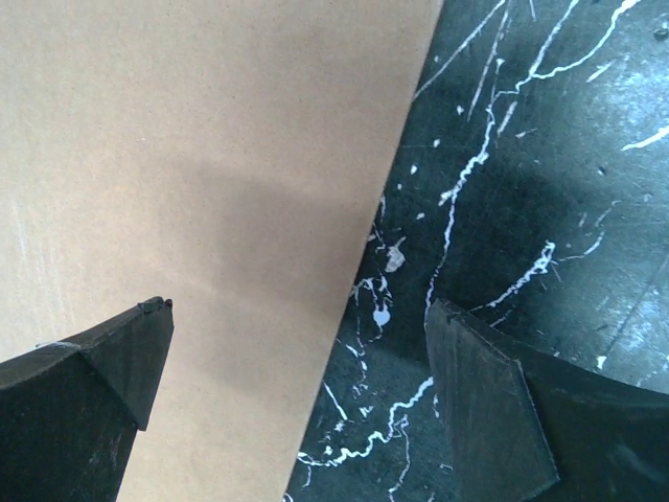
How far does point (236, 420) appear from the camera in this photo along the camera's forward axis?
203mm

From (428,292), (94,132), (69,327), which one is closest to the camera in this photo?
(428,292)

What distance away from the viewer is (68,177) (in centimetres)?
19.6

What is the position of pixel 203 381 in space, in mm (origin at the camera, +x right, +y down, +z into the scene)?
(-60, 59, 203)

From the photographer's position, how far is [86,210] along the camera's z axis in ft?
0.651

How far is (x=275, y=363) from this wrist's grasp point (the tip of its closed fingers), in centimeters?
4.6

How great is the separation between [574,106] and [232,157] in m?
0.109

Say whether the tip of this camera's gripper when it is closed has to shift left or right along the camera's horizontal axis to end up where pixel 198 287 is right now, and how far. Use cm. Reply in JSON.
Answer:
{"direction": "left", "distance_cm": 4.4}

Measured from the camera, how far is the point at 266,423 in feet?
0.645

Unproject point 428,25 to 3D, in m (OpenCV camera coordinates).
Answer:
(0.026, -0.063, 0.128)

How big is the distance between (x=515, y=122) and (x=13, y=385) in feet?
0.431

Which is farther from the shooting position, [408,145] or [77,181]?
[77,181]

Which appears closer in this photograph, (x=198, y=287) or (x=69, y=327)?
(x=198, y=287)

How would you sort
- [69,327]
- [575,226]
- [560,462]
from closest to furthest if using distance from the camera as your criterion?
[560,462] < [575,226] < [69,327]

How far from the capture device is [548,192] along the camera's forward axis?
13.0 cm

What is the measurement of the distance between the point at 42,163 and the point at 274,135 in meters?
0.121

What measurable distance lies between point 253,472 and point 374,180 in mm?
150

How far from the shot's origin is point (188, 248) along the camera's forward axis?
18.3 cm

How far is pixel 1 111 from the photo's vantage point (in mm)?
201

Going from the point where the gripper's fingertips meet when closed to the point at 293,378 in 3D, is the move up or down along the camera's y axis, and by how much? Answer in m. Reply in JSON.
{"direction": "down", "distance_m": 0.032}

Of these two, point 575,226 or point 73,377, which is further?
point 575,226

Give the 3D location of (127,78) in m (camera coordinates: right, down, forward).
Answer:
(-0.079, -0.066, 0.170)

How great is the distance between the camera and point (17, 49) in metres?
0.187

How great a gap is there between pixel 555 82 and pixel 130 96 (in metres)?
0.147

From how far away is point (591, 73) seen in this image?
118 millimetres

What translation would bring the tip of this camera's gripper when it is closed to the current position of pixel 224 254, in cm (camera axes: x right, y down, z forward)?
(-3.1, -1.8, 2.9)

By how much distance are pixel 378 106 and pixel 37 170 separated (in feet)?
0.537
